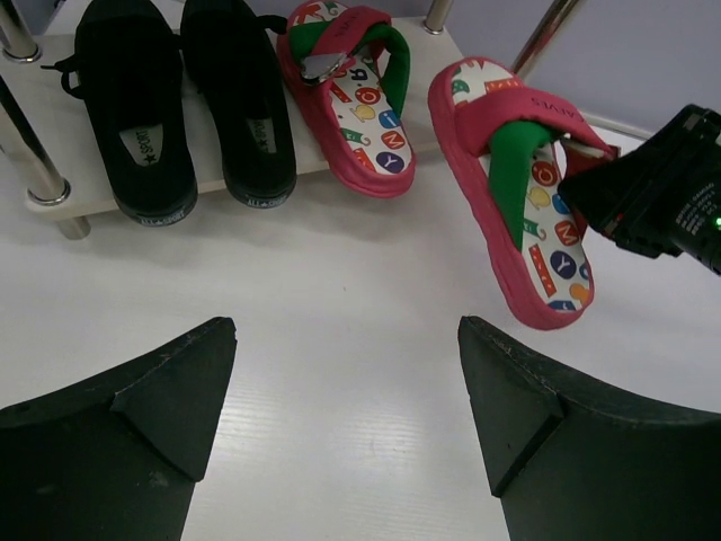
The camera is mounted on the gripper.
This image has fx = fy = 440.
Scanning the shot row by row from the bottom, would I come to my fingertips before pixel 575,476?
no
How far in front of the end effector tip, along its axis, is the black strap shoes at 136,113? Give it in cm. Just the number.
25.7
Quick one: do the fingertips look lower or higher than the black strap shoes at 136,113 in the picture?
lower
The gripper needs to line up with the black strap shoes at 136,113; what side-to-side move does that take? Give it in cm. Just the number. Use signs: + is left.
18.4
